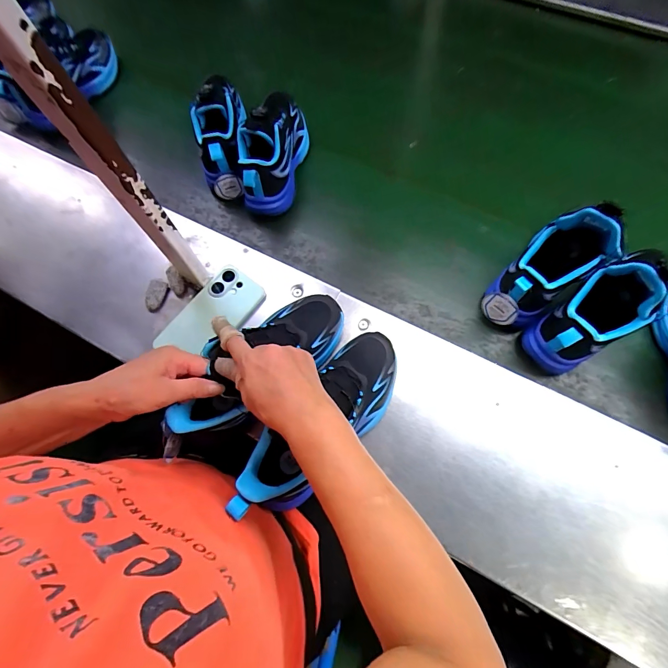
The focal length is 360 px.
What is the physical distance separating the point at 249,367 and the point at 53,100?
0.797 feet

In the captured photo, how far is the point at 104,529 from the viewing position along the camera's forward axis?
0.217m

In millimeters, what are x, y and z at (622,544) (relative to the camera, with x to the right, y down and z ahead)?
(326, 238, 410)

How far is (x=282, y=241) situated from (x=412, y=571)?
0.489 m

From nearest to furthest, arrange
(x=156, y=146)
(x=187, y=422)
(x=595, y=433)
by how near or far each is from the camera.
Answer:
(x=187, y=422), (x=595, y=433), (x=156, y=146)

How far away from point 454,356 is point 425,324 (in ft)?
0.228

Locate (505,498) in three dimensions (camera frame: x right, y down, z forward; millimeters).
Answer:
(205, 197, 433)

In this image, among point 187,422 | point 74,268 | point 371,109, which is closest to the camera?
point 187,422

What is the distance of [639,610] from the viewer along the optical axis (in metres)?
0.389

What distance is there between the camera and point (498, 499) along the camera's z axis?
43.3 centimetres

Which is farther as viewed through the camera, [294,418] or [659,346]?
[659,346]

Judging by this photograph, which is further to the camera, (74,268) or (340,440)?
(74,268)

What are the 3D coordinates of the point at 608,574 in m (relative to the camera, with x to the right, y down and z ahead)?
(0.303, 0.266, 0.401)

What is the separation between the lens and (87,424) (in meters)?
0.333

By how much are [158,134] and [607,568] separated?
92.5cm

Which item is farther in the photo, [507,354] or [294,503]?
[507,354]

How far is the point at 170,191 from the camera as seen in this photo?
64.7 centimetres

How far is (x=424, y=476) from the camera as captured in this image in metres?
0.448

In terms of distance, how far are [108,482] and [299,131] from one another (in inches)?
23.95

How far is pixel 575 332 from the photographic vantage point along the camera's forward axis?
0.412 metres

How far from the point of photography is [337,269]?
573 millimetres

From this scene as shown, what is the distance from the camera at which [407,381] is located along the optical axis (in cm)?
48.6

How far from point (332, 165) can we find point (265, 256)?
0.213 meters
